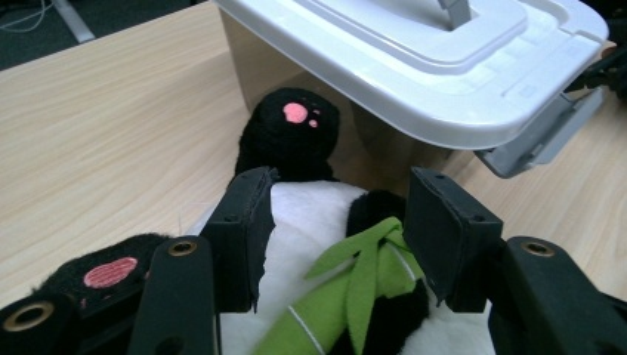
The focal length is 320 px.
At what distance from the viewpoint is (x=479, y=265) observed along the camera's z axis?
7.3 centimetres

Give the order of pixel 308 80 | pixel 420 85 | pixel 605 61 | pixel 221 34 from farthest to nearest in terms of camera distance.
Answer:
pixel 221 34
pixel 605 61
pixel 308 80
pixel 420 85

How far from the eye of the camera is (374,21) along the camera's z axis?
17.5 centimetres

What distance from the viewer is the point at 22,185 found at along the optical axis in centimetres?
25.9

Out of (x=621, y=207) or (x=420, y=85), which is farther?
(x=621, y=207)

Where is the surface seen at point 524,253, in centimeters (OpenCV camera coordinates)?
(4.3, 1.6, 6.5)

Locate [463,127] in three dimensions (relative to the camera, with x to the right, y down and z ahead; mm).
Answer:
(61, -20, 130)

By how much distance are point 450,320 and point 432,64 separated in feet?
0.378

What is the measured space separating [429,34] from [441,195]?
0.121 m

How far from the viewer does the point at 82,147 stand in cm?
28.5

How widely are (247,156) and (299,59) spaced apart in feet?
0.187

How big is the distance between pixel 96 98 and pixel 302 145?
10.99 inches

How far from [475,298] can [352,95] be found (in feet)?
0.341

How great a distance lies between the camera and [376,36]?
0.169 metres

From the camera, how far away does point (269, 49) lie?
0.213 meters

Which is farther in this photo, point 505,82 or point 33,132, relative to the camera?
point 33,132

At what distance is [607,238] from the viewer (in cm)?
25.3

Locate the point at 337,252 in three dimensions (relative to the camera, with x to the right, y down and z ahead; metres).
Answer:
(0.009, 0.027, 0.115)

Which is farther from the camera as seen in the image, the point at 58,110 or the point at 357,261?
the point at 58,110

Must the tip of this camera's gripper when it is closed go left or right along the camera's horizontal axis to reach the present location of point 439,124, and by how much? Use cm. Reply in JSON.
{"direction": "right", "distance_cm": 4.2}

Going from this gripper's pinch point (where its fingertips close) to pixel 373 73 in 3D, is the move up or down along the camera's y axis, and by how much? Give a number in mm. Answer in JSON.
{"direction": "up", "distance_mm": 55}

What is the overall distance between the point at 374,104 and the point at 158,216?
7.47 inches

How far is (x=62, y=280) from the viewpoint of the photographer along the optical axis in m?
0.076

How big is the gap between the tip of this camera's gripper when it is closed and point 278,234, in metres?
0.028

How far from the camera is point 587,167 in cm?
29.7

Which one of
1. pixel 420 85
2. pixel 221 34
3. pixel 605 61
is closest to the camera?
pixel 420 85

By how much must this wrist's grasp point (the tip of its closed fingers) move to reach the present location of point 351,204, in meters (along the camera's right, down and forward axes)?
(0.007, 0.005, 0.029)
